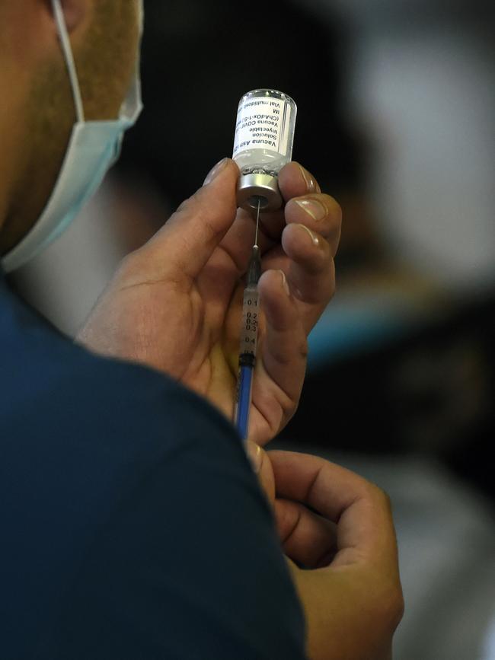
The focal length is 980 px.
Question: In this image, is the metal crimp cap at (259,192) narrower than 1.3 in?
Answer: yes

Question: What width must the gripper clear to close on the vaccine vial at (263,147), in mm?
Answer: I'd say 22 mm.

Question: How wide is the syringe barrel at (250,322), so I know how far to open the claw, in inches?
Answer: About 0.3 in.

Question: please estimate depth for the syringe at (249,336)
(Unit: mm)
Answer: Somewhere near 392 mm.

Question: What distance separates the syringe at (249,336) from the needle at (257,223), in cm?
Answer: Straight line: 4.6 cm.

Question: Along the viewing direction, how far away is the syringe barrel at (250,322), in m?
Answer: 0.392 m, roughly.

